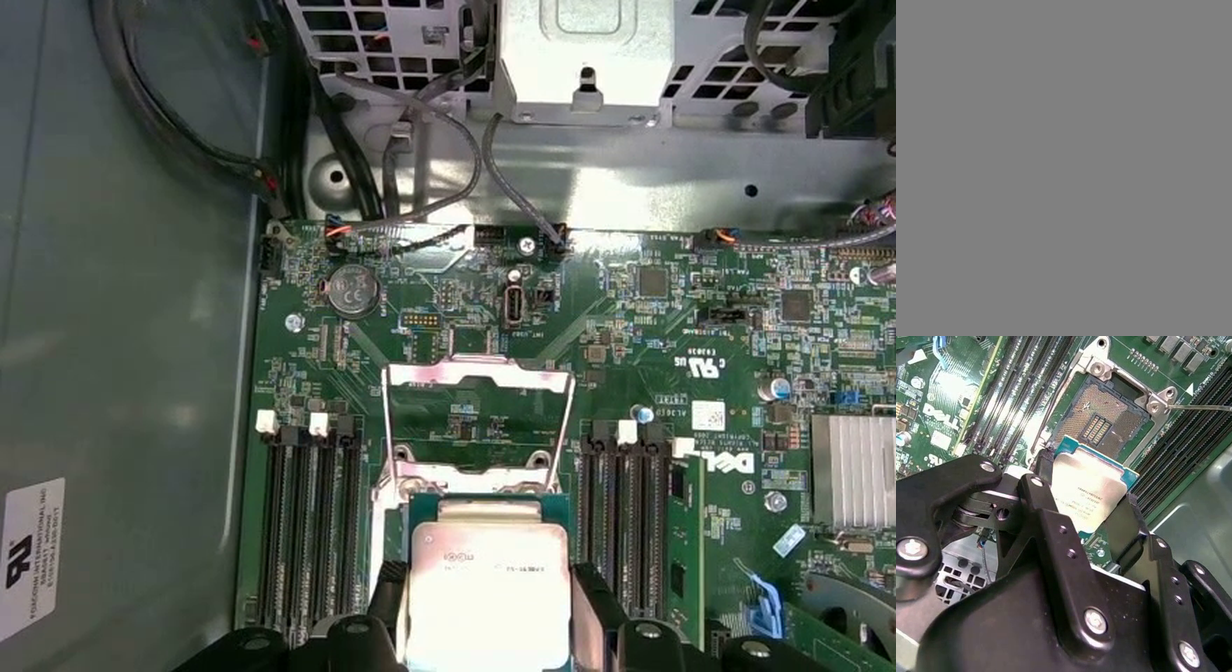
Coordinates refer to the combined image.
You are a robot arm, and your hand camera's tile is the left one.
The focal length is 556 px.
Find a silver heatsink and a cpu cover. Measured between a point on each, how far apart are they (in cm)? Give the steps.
Silver heatsink: at (854, 469), depth ≈ 20.5 cm
Cpu cover: at (476, 373), depth ≈ 17.5 cm
Difference across the image ≈ 14.9 cm
Depth difference = 20.5 - 17.5 = 3.0 cm
Total distance = √(difference across the image² + depth difference²) = √(14.9² + 3.0²) = 15.2 cm
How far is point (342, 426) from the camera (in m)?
0.204
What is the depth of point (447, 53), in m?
0.217
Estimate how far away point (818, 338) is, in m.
0.222
